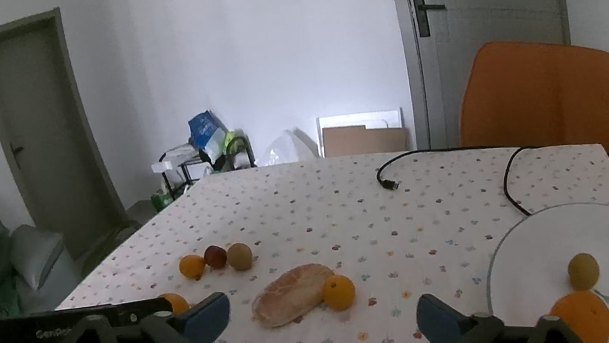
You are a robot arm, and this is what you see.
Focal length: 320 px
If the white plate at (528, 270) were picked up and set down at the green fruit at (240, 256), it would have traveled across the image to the left.
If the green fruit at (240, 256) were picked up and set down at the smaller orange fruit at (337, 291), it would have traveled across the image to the right.
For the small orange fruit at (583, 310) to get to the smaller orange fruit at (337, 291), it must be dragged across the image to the left.
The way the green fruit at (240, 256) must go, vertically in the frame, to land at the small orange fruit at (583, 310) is down.
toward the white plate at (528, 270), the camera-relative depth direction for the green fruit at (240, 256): closer
